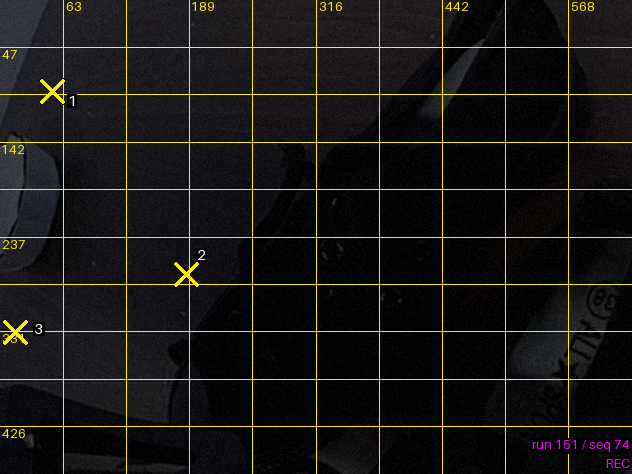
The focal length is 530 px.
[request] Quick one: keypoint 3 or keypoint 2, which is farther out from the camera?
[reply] keypoint 3
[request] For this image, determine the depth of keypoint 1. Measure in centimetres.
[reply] about 52.4 cm
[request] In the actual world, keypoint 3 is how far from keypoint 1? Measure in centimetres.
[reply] about 26.4 cm
